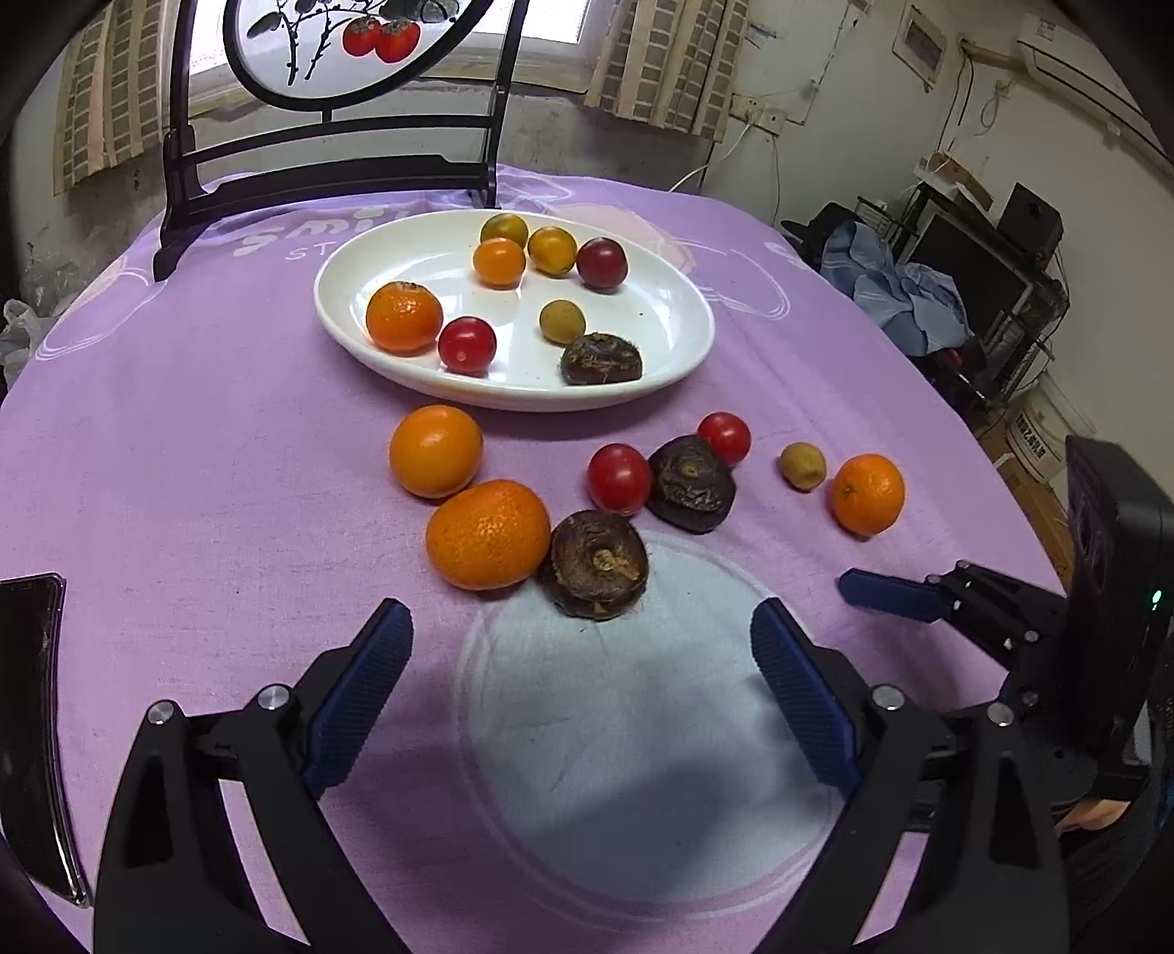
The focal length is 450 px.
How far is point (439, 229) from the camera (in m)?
0.310
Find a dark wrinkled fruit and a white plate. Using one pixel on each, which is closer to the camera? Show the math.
Dark wrinkled fruit: pixel (593, 574), depth ≈ 15.9 cm
White plate: pixel (658, 310), depth ≈ 31.1 cm
Comparison: 15.9 < 31.1
Closer: dark wrinkled fruit
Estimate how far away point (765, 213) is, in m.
1.123
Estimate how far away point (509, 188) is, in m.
0.455
